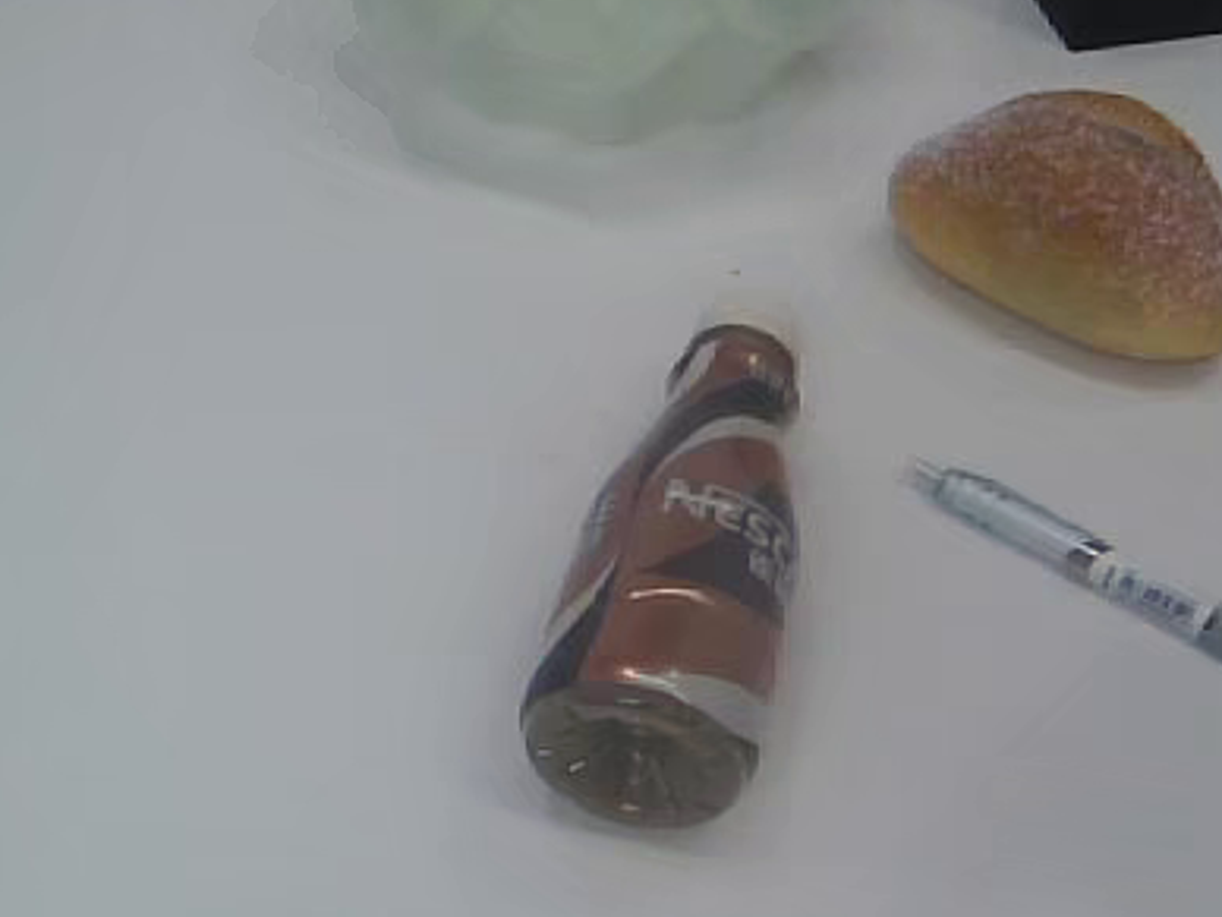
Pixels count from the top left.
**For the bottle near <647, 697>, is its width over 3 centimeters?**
Yes

